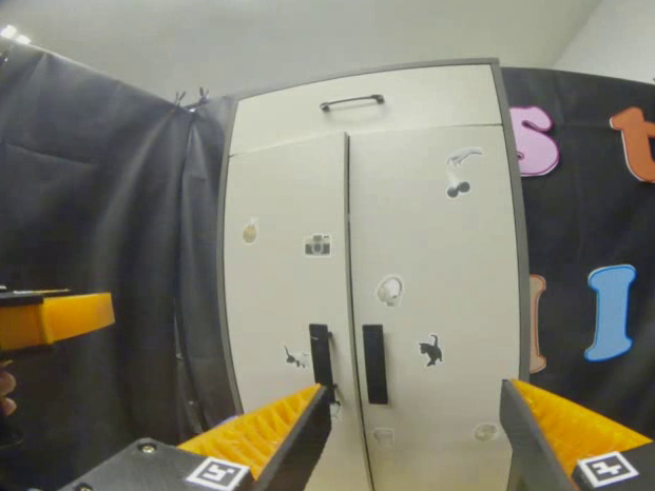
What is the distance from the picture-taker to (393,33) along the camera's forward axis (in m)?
1.867

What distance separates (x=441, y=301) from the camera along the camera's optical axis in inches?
19.08

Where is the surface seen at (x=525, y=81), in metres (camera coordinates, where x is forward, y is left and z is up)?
(0.794, -0.573, 0.590)

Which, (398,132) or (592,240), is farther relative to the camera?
(592,240)

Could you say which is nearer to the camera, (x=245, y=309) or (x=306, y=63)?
(x=245, y=309)

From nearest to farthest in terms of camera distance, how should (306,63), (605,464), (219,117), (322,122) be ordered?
(605,464) < (322,122) < (219,117) < (306,63)

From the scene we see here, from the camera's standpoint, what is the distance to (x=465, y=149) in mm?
494

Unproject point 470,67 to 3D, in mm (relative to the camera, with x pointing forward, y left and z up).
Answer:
(521, -251, 392)

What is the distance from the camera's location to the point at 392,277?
0.512m

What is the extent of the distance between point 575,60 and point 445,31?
3.173 feet

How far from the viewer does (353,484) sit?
1.613 feet

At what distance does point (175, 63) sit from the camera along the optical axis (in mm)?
2036

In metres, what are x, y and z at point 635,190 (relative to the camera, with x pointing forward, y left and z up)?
(0.664, -0.875, 0.194)

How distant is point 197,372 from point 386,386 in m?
0.821

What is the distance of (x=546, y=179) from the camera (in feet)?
2.482

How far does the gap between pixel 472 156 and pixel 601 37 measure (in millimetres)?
2001

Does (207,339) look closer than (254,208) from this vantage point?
No

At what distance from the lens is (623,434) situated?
0.061 meters

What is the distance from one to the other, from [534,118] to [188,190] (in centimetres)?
113.6

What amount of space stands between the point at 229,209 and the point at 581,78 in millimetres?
1124

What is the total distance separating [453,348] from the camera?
473 mm

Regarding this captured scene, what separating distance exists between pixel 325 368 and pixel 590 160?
3.021 feet

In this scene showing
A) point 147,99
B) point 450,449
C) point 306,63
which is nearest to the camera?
point 450,449
